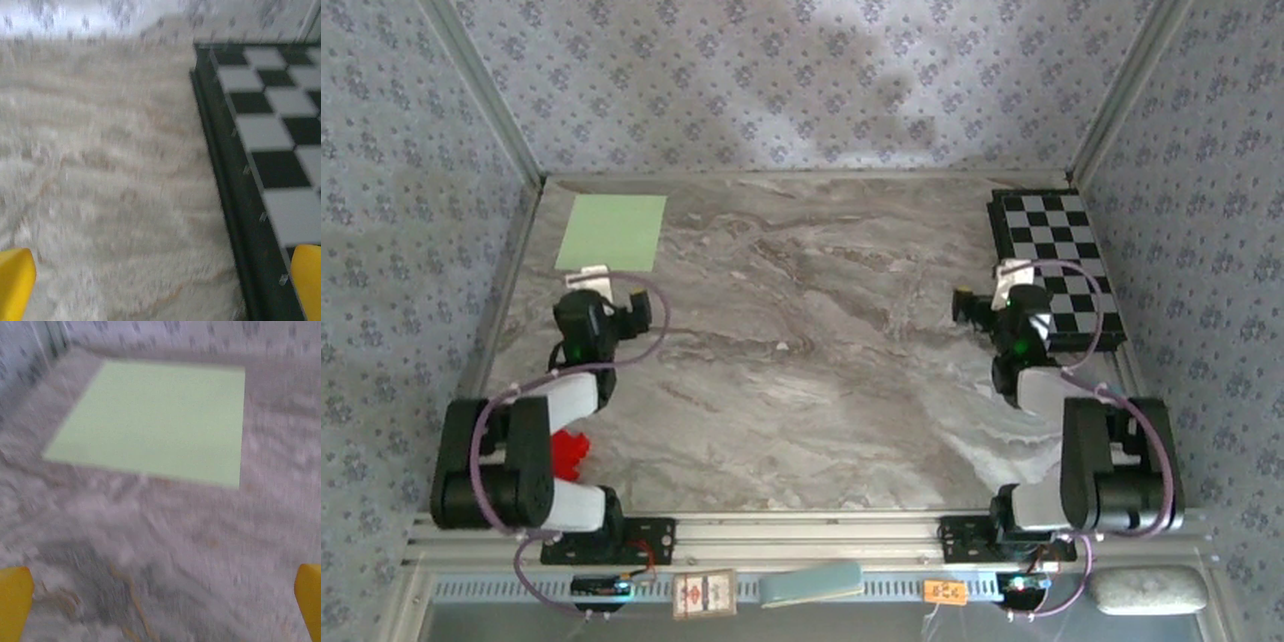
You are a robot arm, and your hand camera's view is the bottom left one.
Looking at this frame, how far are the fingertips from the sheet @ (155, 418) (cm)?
22.9 centimeters
